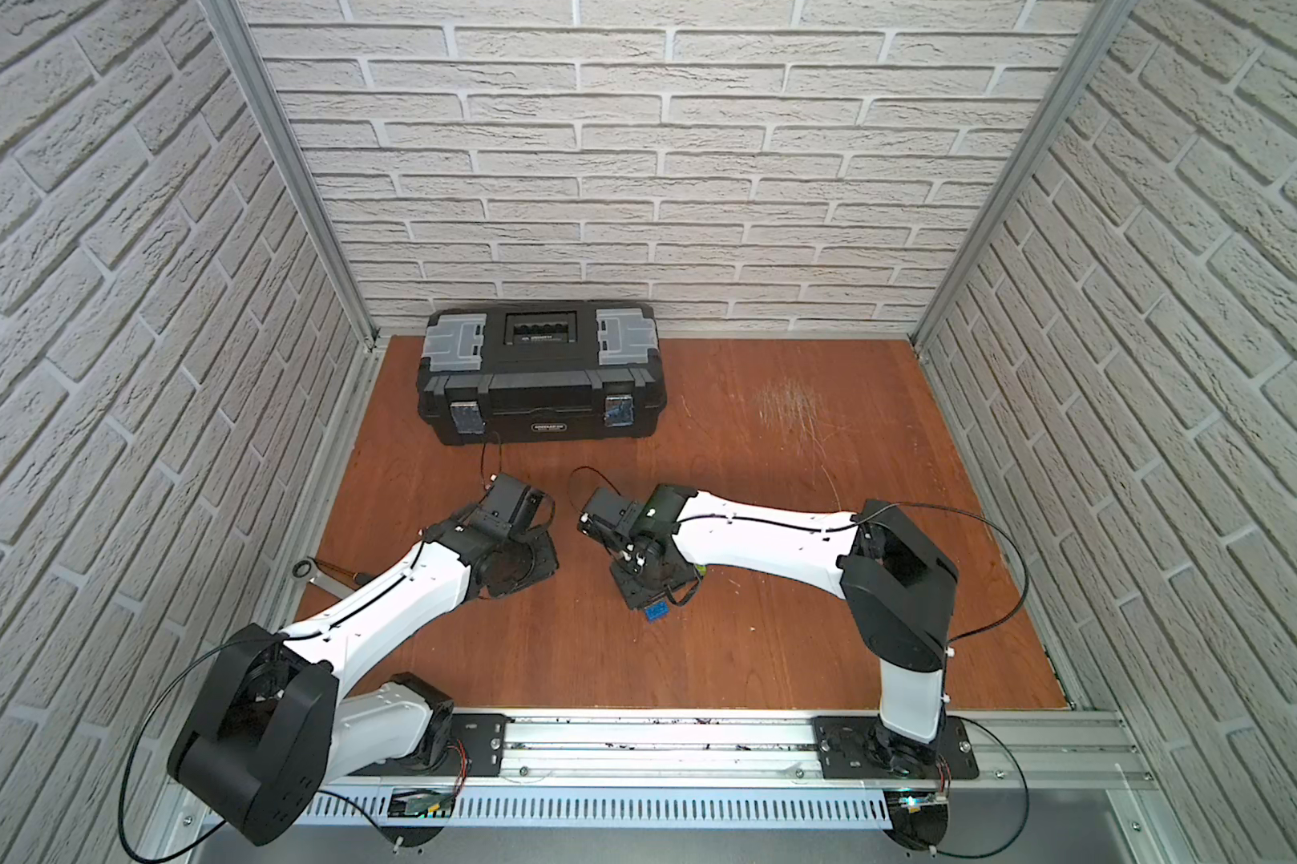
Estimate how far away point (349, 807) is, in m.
0.714
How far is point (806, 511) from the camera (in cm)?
55.7
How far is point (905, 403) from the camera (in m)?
1.128
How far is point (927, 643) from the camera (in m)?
0.472
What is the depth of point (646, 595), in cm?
75.7
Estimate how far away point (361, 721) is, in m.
0.537
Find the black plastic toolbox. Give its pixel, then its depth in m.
(516, 373), 0.934 m
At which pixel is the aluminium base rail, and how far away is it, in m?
(543, 748), 0.768 m
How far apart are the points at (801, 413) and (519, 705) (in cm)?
69.5
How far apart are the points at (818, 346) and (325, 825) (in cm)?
112.6
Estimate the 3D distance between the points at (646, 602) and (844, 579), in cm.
34.2
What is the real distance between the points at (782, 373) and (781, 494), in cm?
27.5
